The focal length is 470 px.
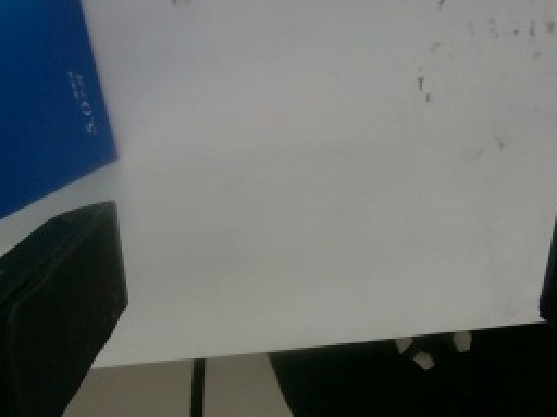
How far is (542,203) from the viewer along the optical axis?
28.5cm

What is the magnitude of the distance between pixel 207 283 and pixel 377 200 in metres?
0.12

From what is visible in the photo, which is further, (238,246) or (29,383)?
(238,246)

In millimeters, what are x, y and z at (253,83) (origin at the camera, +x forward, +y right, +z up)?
(267, -14, 71)

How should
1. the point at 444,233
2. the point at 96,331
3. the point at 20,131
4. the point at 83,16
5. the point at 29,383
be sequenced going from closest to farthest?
1. the point at 29,383
2. the point at 96,331
3. the point at 20,131
4. the point at 83,16
5. the point at 444,233

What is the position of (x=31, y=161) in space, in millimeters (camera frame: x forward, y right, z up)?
(189, -99, 19)

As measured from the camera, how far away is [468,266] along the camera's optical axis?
298 millimetres

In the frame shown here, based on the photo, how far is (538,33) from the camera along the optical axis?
257mm

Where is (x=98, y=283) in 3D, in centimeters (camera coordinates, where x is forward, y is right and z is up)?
(9.0, -3.4, -1.4)

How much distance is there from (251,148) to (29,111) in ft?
0.40

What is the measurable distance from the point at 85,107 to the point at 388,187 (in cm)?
17.5

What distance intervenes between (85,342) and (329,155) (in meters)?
0.21

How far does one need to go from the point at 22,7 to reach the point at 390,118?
191mm

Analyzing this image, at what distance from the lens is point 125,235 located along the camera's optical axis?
29.4 centimetres

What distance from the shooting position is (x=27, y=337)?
6.6 centimetres

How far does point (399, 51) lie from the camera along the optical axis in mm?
261

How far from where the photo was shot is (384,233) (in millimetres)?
292

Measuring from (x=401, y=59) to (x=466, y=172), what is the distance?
0.256 feet

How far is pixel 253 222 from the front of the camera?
29.1 centimetres

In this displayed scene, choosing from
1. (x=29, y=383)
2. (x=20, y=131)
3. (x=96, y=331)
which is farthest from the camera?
(x=20, y=131)

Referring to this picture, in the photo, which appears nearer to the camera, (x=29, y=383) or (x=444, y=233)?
(x=29, y=383)

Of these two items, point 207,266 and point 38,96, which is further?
point 207,266

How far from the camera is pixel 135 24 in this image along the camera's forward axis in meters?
0.26
